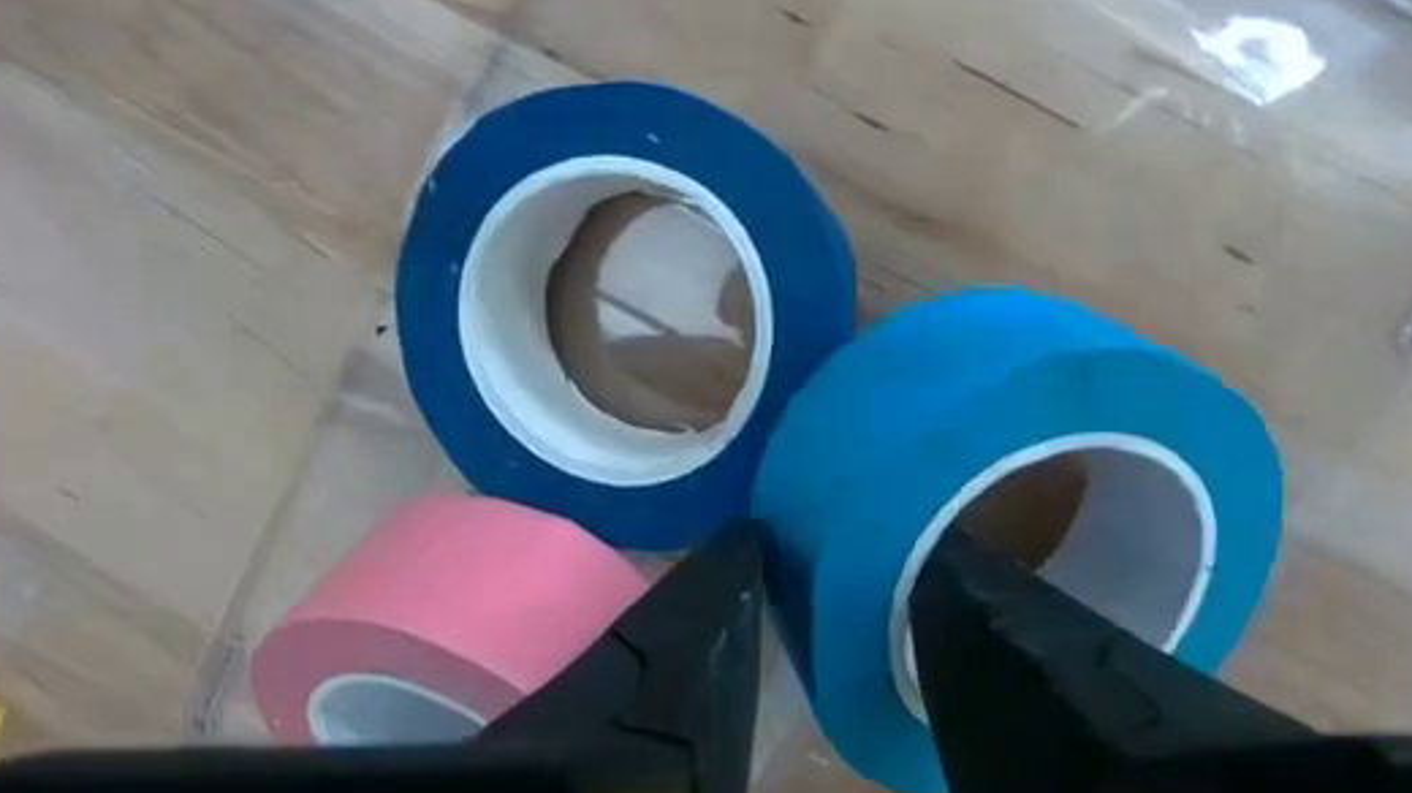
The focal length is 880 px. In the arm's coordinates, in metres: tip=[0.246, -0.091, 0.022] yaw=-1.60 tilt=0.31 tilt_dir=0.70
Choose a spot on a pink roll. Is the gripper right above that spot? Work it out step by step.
Pink roll: pixel (433, 620)
Where the gripper would land: (846, 552)
Gap right in the image ≈ -0.047 m
Gap up in the image ≈ -0.006 m
Image right, in the arm's axes = (cos(yaw), sin(yaw)) = (cos(-1.60), sin(-1.60)) = (-0.029, -1.000)
Image up, in the arm's axes = (-sin(yaw), cos(yaw)) = (1.000, -0.029)
Move = gap right × image right + gap up × image up = -0.047 × (-0.029, -1.000) + (-0.006) × (1.000, -0.029) = (-0.005, 0.047) m
Target = tip + move = (0.246, -0.091) + (-0.005, 0.047) = (0.241, -0.044) m
Length of the move = √((-0.005)² + 0.047²) = 0.047 m
Lined up (within 0.02 m)? 0.047 ≥ 0.02, so no
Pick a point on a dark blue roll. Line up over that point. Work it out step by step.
Dark blue roll: pixel (623, 319)
Where the gripper would land: (846, 552)
Gap right in the image ≈ -0.040 m
Gap up in the image ≈ 0.028 m
Image right, in the arm's axes = (cos(yaw), sin(yaw)) = (cos(-1.60), sin(-1.60)) = (-0.029, -1.000)
Image up, in the arm's axes = (-sin(yaw), cos(yaw)) = (1.000, -0.029)
Move = gap right × image right + gap up × image up = -0.040 × (-0.029, -1.000) + 0.028 × (1.000, -0.029) = (0.029, 0.039) m
Target = tip + move = (0.246, -0.091) + (0.029, 0.039) = (0.275, -0.052) m
Length of the move = √(0.029² + 0.039²) = 0.049 m
Lined up before the move (within 0.02 m)? 0.049 ≥ 0.02, so no
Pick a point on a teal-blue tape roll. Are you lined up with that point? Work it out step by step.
Teal-blue tape roll: pixel (1016, 427)
Where the gripper would land: (846, 552)
Gap right in the image ≈ 0.018 m
Gap up in the image ≈ 0.019 m
Image right, in the arm's axes = (cos(yaw), sin(yaw)) = (cos(-1.60), sin(-1.60)) = (-0.029, -1.000)
Image up, in the arm's axes = (-sin(yaw), cos(yaw)) = (1.000, -0.029)
Move = gap right × image right + gap up × image up = 0.018 × (-0.029, -1.000) + 0.019 × (1.000, -0.029) = (0.018, -0.019) m
Target = tip + move = (0.246, -0.091) + (0.018, -0.019) = (0.264, -0.110) m
Length of the move = √(0.018² + (-0.019)²) = 0.026 m
Lined up (within 0.02 m)? 0.026 ≥ 0.02, so no
